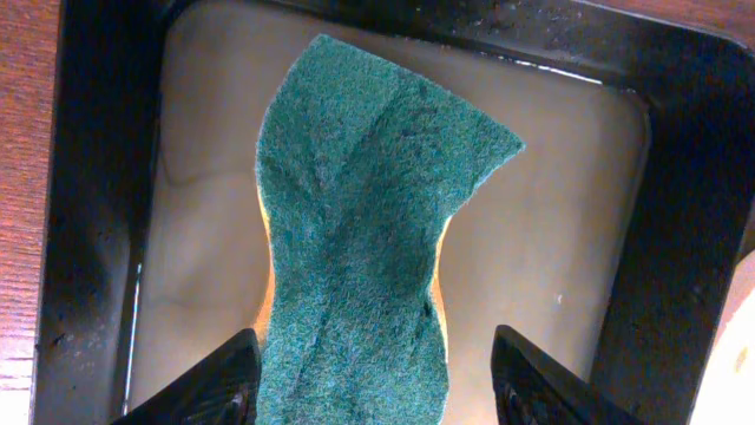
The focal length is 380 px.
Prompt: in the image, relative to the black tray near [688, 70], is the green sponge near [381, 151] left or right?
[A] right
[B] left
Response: B

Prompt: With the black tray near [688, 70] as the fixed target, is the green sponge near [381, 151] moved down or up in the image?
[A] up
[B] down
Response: A

